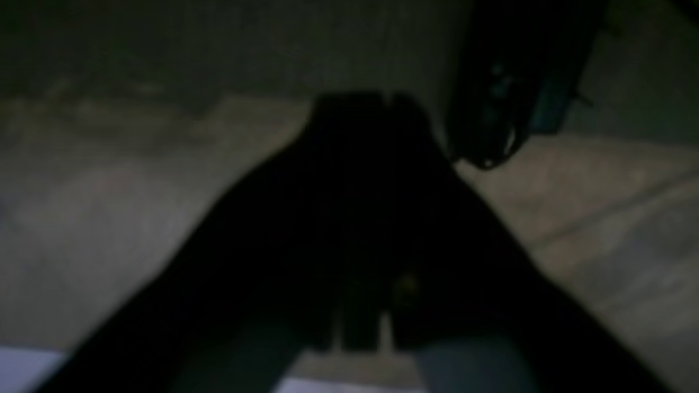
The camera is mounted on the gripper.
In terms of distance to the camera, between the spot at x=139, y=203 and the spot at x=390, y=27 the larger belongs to the spot at x=139, y=203.
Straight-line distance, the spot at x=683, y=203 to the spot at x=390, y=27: 44.2 centimeters.
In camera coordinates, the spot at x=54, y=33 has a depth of 63.6 centimeters.
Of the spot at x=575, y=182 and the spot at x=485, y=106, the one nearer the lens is the spot at x=485, y=106.
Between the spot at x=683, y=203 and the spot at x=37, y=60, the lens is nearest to the spot at x=37, y=60.
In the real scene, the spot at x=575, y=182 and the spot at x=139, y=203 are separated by 54.5 centimeters, point to point.
